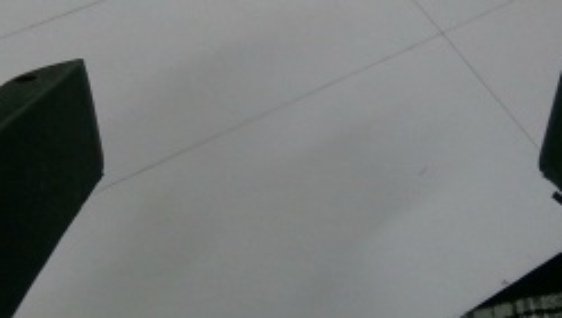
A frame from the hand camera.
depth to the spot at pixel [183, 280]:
18.3 centimetres
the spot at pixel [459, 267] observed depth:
18.7 centimetres
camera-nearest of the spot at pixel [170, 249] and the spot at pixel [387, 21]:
the spot at pixel [170, 249]
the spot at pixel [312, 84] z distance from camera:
21.9 centimetres
